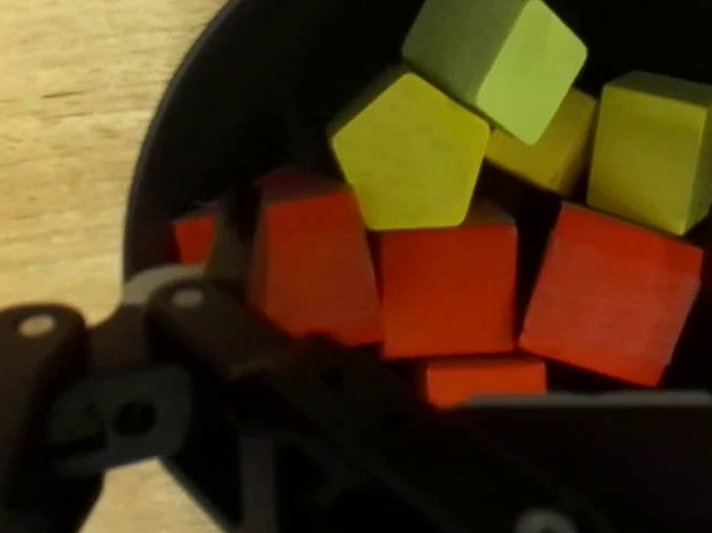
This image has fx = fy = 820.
If the robot kept only the left half of the image, would the green block @ (491, 46) still be visible?
no
From the camera's perspective, is 'to the right of the green block @ (491, 46)' a wrong description of where the red block @ (619, 275) is?
no
Someone facing the camera is told to glance toward the red block @ (619, 275). With 12 o'clock straight ahead, should they glance nearer 3 o'clock or 9 o'clock?
9 o'clock
